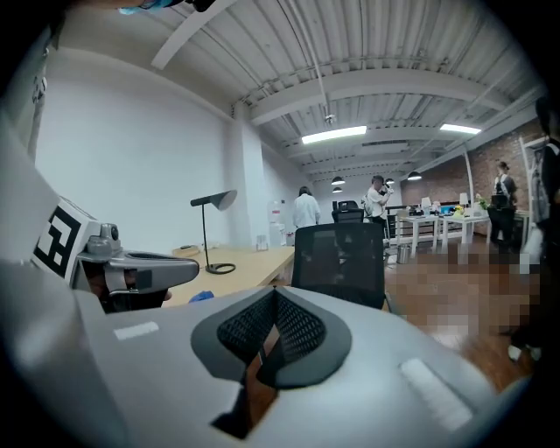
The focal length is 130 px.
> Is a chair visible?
Yes.
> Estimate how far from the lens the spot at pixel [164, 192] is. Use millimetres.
About 996 millimeters.
